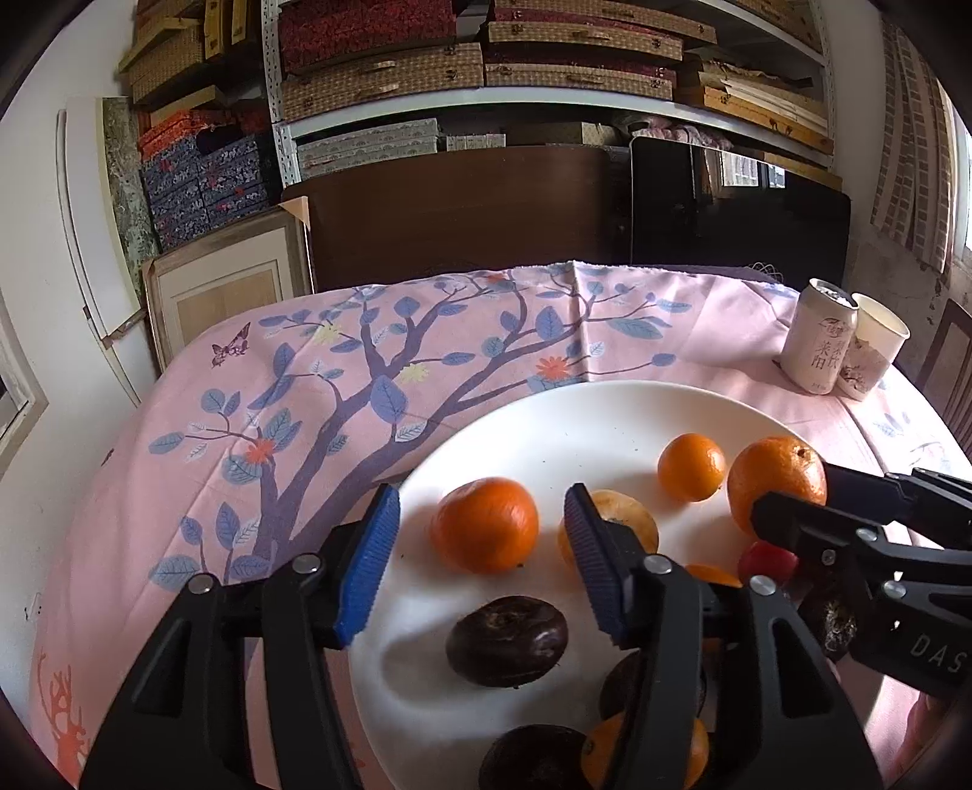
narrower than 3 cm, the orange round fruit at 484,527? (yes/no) no
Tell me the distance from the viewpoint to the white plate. 20.4 cm
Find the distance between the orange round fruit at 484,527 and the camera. 13.5 cm
